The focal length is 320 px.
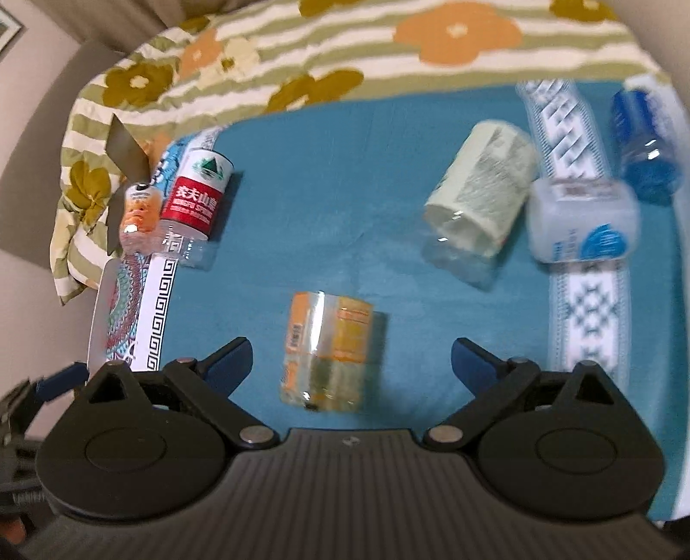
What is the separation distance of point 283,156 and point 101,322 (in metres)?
0.339

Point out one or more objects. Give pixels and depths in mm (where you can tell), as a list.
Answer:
- small orange cup (138, 216): 333 mm
- red-labelled cup (196, 203): 299 mm
- white cup (581, 226): 162 mm
- orange-labelled clear cup (327, 349)
- pale green cup (478, 194): 187 mm
- blue cup (644, 142)

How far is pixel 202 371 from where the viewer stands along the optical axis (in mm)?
93

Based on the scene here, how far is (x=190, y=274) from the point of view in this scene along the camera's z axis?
0.336 meters

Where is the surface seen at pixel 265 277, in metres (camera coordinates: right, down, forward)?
(-0.079, 0.012, 0.297)

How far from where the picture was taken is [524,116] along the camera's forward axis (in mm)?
253

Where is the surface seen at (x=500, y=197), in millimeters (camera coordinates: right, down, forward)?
(96, -43, 187)

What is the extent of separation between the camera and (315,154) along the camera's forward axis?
32.0 cm

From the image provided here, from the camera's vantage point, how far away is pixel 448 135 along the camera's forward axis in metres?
0.274

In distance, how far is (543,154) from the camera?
9.33 inches

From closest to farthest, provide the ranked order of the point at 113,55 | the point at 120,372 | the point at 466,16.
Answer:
1. the point at 120,372
2. the point at 466,16
3. the point at 113,55

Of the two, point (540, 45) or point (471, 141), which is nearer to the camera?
point (471, 141)

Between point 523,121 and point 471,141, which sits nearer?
point 471,141

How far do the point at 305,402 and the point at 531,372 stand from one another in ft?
0.479

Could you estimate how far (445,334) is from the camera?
0.748 feet

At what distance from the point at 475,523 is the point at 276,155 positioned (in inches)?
14.14

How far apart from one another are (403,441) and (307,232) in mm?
252

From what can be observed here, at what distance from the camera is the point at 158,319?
33.6 cm
